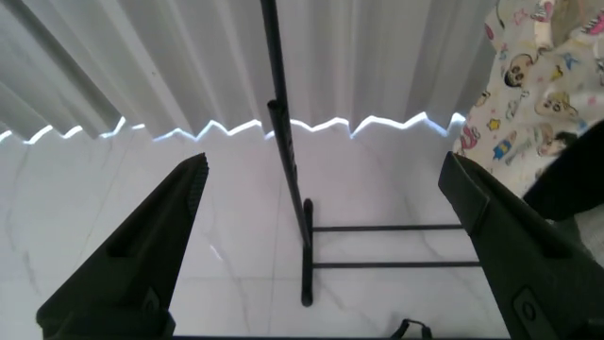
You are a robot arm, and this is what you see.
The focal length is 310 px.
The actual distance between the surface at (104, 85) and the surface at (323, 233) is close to 3.8 feet.
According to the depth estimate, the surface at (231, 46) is 3.8 feet from the camera.
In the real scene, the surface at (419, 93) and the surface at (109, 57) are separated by 4.3 feet, point to point.
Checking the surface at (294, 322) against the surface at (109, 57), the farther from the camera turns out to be the surface at (109, 57).
